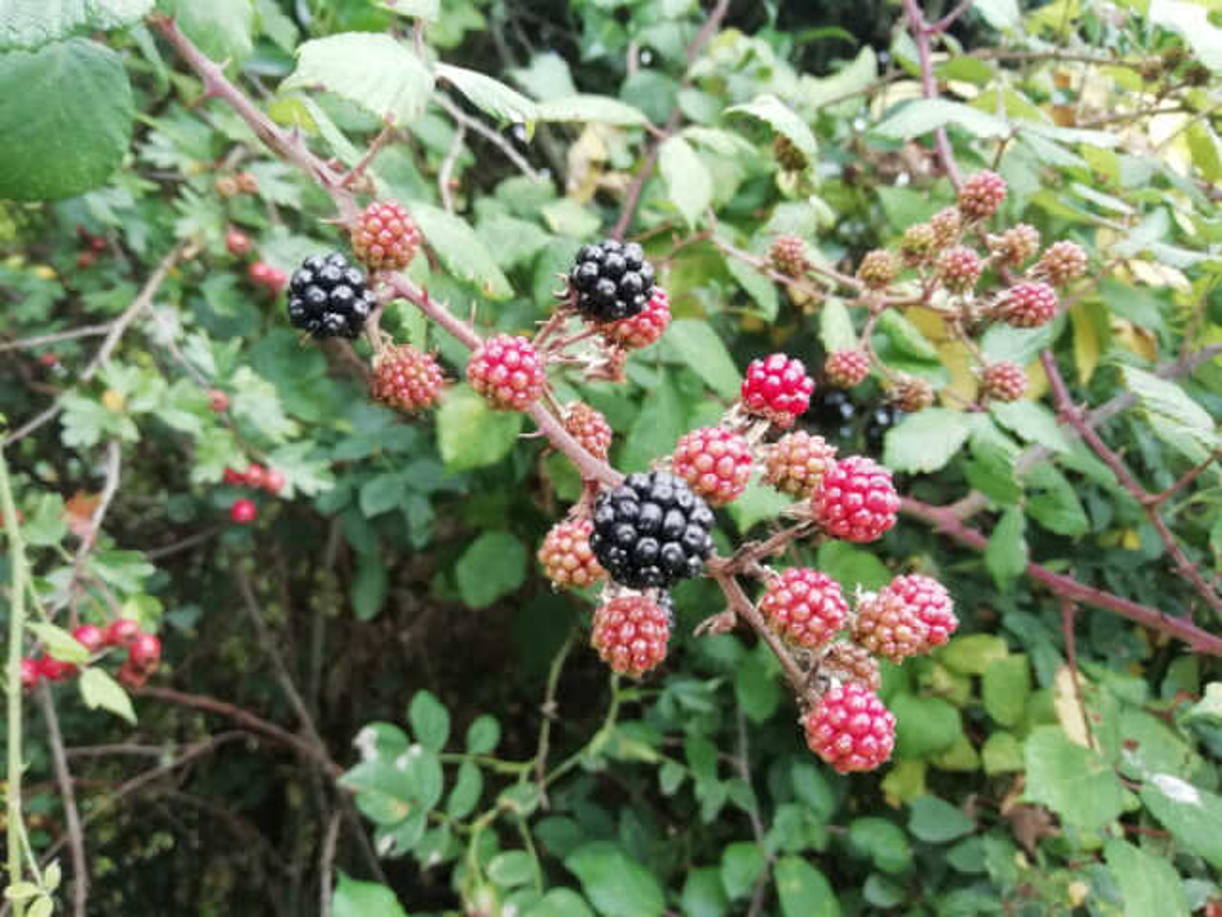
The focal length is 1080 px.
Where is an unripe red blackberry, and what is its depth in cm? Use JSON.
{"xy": [850, 728], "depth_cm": 16.6}
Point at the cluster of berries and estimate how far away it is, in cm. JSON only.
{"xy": [94, 646], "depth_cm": 29.3}
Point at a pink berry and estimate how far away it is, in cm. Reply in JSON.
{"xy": [856, 501], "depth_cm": 17.2}
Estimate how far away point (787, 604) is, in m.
0.170
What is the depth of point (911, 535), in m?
0.355
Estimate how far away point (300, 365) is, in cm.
35.1
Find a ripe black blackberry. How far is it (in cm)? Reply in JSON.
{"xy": [652, 532], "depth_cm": 16.0}
